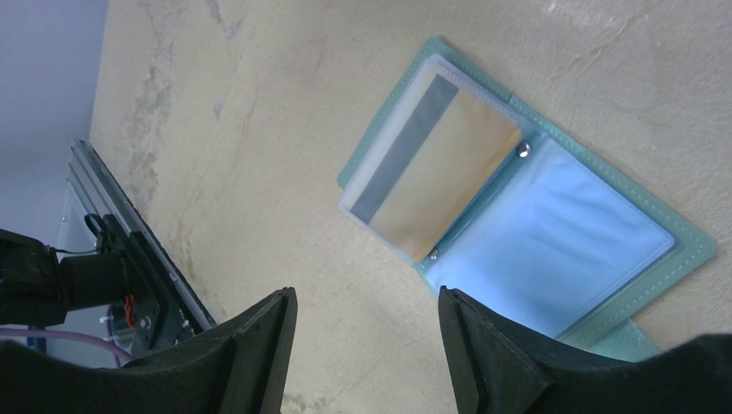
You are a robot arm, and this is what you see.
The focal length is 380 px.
I need to move sideways to line up with the teal card holder located at (669, 245), and the move is 11.4 cm right.
The forward distance from the fingertips along the gripper's axis to the teal card holder located at (669, 245) is 0.8 cm.
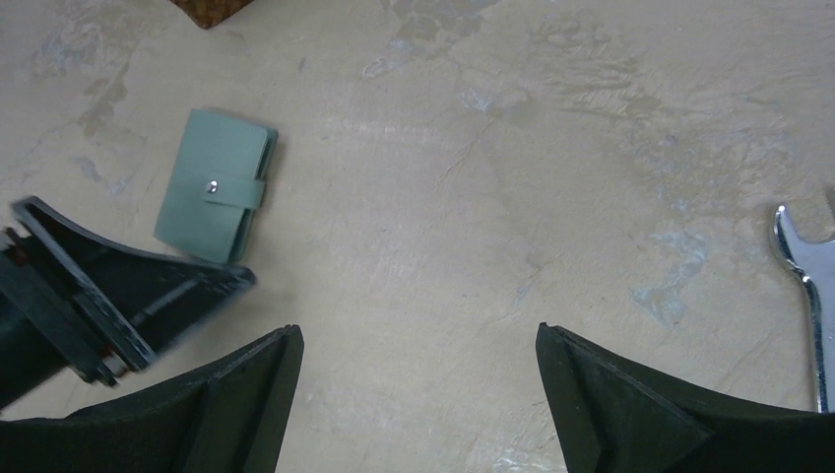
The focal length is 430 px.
I need to move sideways to line up with the wrench located at (809, 256), and the move is 21.5 cm right.
The forward distance from the fingertips along the gripper's axis to the wrench located at (809, 256) is 7.9 cm.
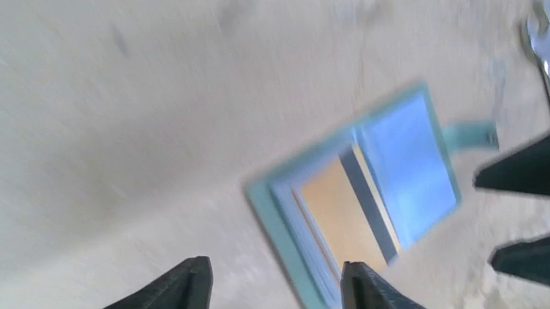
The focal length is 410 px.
I need to move sideways to line up with the wrench located at (541, 25), and the move is 23.0 cm right.
The forward distance from the fingertips along the gripper's axis to the wrench located at (541, 25) is 28.0 cm.
